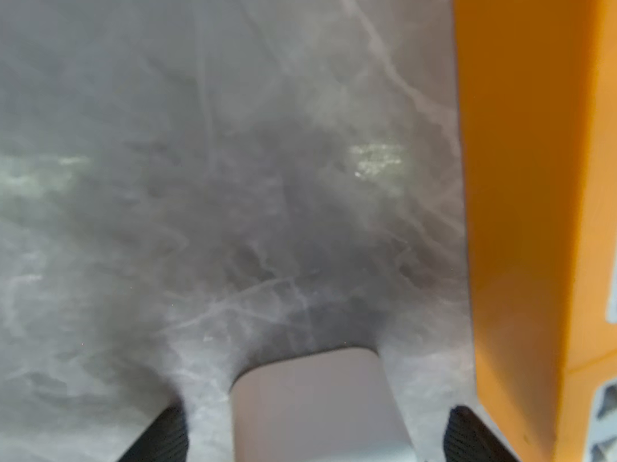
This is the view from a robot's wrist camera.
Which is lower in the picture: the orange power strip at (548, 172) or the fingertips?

the fingertips

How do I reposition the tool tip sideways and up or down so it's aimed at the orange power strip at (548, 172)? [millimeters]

right 35 millimeters, up 66 millimeters

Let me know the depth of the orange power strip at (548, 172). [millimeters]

roughly 59 millimeters

